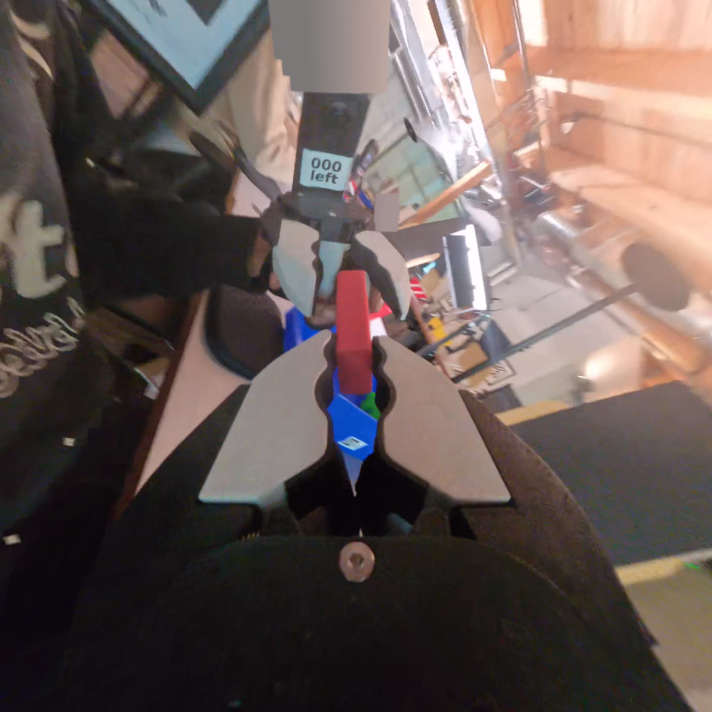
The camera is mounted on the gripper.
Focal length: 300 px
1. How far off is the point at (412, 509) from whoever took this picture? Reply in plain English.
Roughly 7.0 centimetres from the viewpoint.
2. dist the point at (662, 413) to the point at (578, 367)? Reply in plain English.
It comes to 508.0 centimetres.
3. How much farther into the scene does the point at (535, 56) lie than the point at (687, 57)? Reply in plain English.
The gap is 131.4 centimetres.
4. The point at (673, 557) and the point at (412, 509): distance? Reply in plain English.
Somewhere around 70.7 centimetres.
